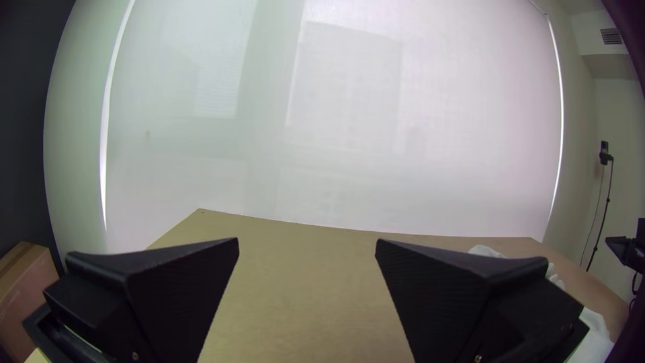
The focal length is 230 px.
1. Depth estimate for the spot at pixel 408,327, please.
72mm.
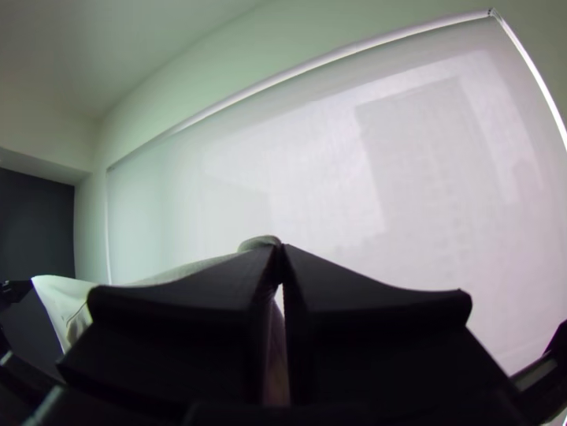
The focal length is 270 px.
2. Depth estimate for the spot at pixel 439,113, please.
571mm.
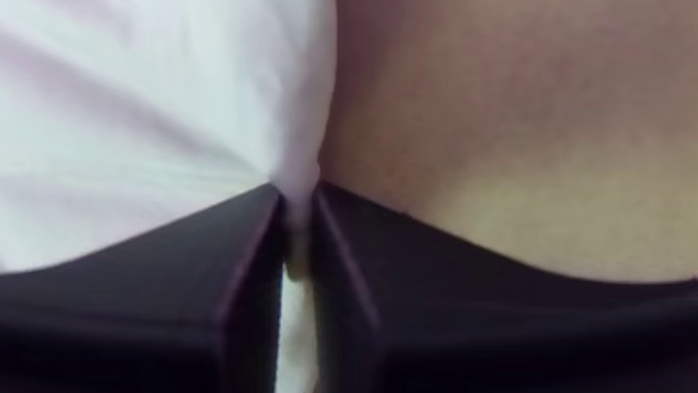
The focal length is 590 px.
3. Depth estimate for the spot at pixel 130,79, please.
129mm.
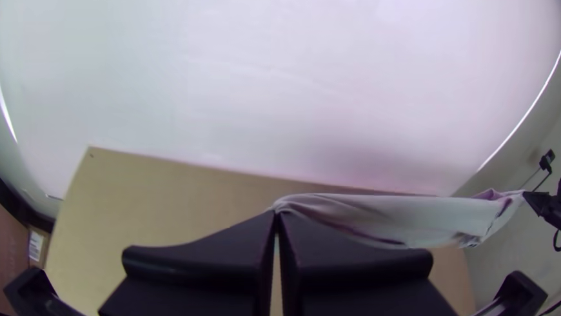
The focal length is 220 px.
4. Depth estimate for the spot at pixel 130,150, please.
426mm.
